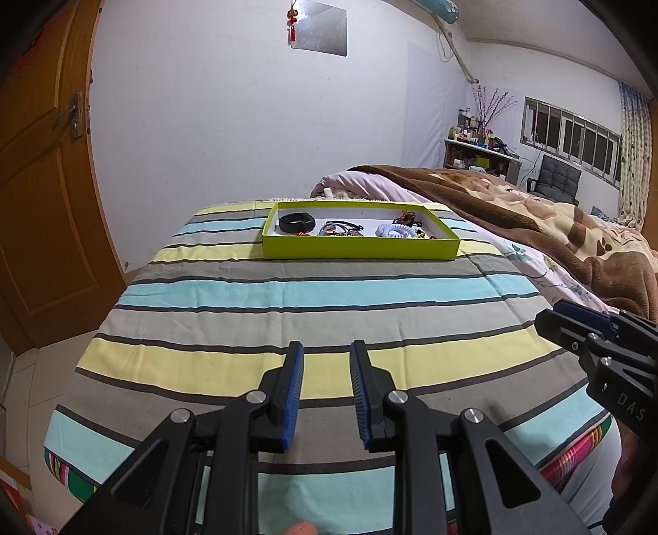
Prompt: Report the depth difference of pixel (427,211) with respect to pixel (328,472). Round it.
Response: 30 centimetres

Prompt: From the camera's point of view, is pixel (267,470) more than 20 centimetres away?
Response: no

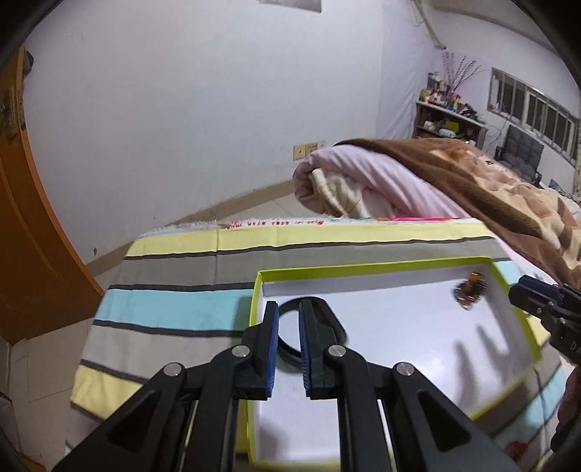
Prompt: Report the depth difference of pixel (97,204) with respect to pixel (321,418). Round it.
Response: 63 centimetres

Prompt: From the camera's point of view, is pixel (400,120) more than 300 centimetres away?
Response: no

